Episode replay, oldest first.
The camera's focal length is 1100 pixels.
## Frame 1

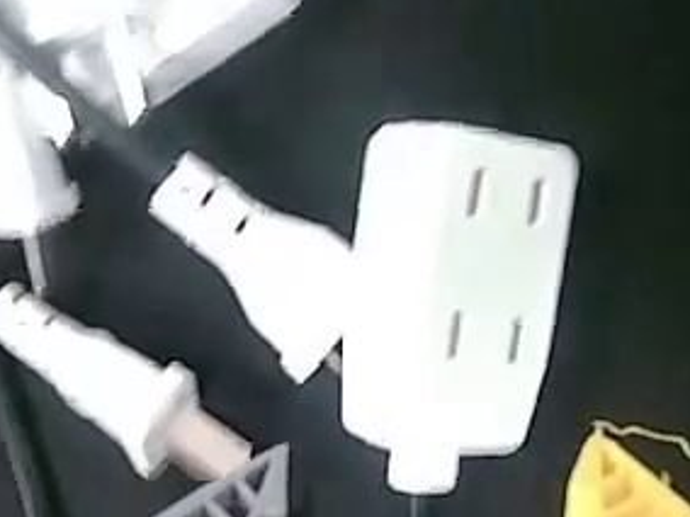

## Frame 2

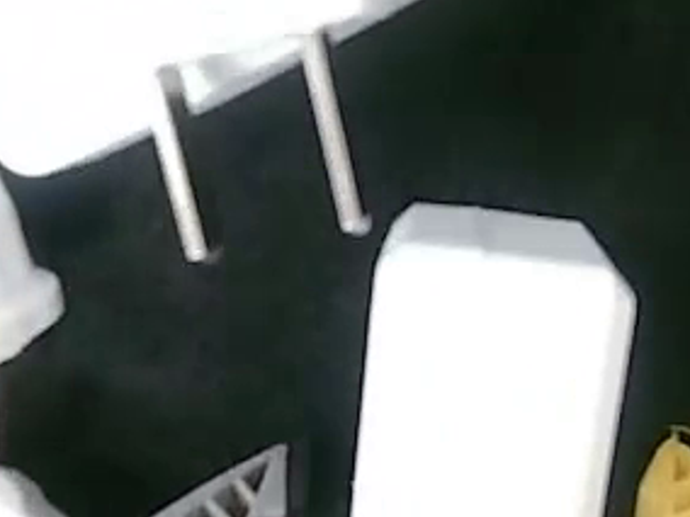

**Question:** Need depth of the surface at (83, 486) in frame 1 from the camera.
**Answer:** 7.8 inches

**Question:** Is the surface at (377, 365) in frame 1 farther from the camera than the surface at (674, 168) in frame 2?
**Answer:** yes

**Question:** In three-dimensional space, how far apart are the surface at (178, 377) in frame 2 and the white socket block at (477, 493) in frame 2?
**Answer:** 1.6 inches

